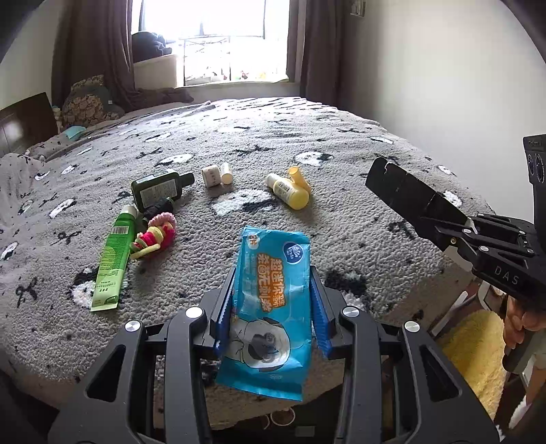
Operator: Please tell me the depth of the spot at (353, 350) as seen from the camera.
Robot: The camera depth at the spot at (353, 350) is 5.8 cm.
Operator: I need to know if the grey patterned blanket at (341, 143) is closer than 26 cm to the camera.
Robot: No.
Operator: What is the true 3D distance from the yellow bottle at (290, 190) to the spot at (234, 322)?
Robot: The segment joining the yellow bottle at (290, 190) and the spot at (234, 322) has a length of 22.5 cm.
Operator: Could you check if the green tube is closer to the camera than 8 cm?
Robot: No.
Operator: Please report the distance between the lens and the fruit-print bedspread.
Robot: The camera can't see the fruit-print bedspread from here.
Operator: At what distance from the camera does the dark green bottle appear?
Robot: In camera coordinates, the dark green bottle has a depth of 28.2 cm.
Operator: Quick one: depth of the spot at (404, 123)?
Robot: The spot at (404, 123) sits 121.6 cm from the camera.
